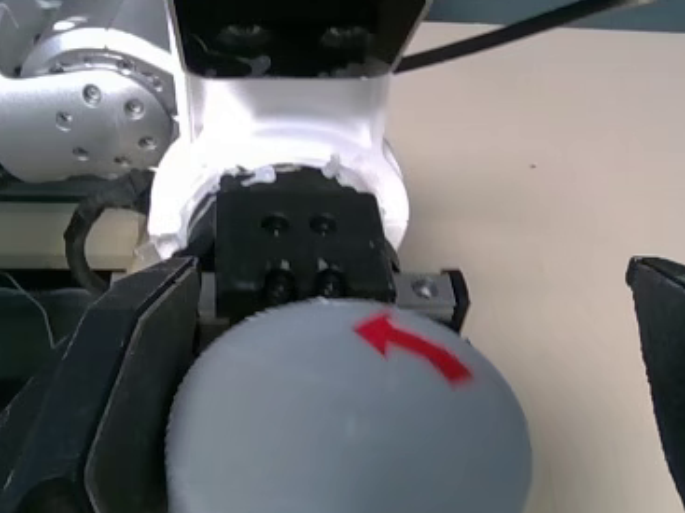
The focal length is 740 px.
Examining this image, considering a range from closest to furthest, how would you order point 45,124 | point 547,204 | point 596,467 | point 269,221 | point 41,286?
1. point 269,221
2. point 45,124
3. point 596,467
4. point 547,204
5. point 41,286

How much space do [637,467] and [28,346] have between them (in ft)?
3.358

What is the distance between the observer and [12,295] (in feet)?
3.945

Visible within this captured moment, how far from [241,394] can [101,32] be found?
5.18 inches

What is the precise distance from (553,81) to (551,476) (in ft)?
1.165

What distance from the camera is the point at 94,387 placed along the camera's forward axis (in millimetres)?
86

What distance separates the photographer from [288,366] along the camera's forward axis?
10.5cm

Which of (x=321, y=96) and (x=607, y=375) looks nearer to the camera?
(x=321, y=96)

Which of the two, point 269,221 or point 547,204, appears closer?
point 269,221

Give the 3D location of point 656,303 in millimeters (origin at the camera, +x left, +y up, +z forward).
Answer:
(-48, -7, 112)

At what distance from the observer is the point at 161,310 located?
0.104 metres

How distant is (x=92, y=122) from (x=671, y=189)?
37.0 cm

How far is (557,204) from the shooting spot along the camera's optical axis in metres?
0.441

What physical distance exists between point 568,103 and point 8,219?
3.087 feet

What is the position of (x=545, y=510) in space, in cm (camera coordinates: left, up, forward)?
(-8.0, -10.0, 28.9)

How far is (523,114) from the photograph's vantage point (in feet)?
1.719

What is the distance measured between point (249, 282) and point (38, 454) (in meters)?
0.058

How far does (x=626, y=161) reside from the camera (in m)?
0.478

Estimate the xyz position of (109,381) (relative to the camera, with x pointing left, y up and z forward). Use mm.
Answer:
(27, -14, 87)

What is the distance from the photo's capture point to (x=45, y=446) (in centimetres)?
7.8

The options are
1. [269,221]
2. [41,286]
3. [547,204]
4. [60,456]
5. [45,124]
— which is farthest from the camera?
[41,286]

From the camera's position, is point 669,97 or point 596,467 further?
point 669,97

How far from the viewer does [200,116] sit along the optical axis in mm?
167
